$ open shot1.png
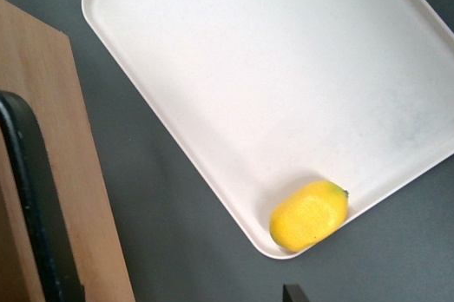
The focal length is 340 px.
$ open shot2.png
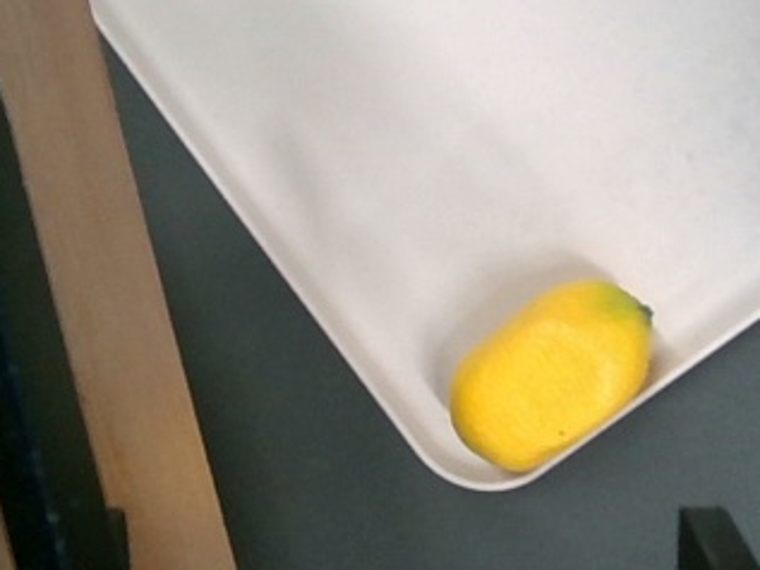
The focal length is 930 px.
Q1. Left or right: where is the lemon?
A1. right

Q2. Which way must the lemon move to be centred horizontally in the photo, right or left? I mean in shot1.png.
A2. left

